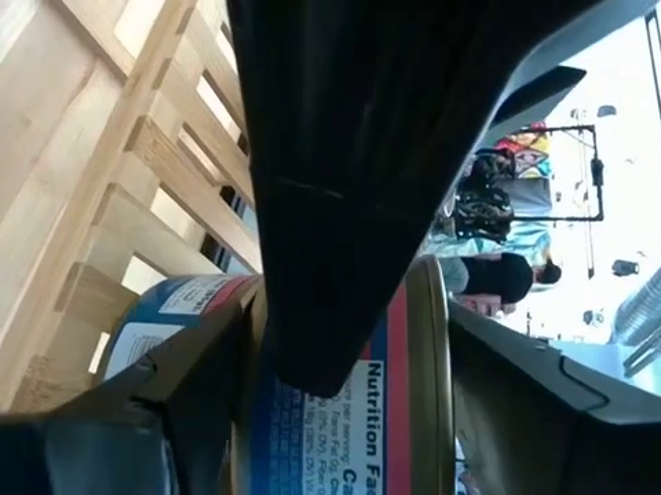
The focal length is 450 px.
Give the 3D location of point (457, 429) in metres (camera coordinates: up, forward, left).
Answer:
(-0.036, 0.092, -0.025)

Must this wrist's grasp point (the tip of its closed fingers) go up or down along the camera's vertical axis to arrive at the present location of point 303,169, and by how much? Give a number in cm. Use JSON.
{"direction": "up", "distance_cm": 3.1}

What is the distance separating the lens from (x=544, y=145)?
3823 mm

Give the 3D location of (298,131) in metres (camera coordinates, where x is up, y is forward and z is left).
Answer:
(0.018, 0.069, 0.005)

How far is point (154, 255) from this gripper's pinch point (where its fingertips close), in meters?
0.076

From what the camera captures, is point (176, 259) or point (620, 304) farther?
point (620, 304)

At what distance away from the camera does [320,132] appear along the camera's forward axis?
6.8 cm

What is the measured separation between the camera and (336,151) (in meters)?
0.068

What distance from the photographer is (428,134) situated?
0.211 feet

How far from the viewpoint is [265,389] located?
0.090m

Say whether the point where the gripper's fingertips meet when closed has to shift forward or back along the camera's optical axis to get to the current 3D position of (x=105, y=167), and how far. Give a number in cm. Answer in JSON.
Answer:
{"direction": "forward", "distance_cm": 2.8}

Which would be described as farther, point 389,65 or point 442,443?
point 442,443

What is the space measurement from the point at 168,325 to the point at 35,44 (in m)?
0.264

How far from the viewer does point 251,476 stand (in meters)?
0.088

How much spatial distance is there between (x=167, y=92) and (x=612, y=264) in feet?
13.788

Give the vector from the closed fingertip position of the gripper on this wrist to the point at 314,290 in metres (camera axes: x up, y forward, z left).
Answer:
(0.011, -0.031, 0.002)

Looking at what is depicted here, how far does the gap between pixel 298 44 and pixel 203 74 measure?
130 mm

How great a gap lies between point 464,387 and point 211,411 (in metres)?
0.048

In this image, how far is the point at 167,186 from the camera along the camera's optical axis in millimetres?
156

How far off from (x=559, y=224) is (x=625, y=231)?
0.454 m

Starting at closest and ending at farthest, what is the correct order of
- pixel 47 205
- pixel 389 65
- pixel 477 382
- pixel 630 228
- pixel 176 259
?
pixel 389 65
pixel 477 382
pixel 176 259
pixel 47 205
pixel 630 228

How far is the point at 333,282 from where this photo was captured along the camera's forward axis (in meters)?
0.077

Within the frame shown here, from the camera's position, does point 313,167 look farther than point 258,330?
No

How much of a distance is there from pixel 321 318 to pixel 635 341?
171.36 inches

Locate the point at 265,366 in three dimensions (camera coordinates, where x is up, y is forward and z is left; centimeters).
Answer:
(-2.5, 9.2, 1.4)

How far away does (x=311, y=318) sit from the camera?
0.265ft

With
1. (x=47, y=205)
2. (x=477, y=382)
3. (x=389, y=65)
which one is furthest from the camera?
(x=47, y=205)
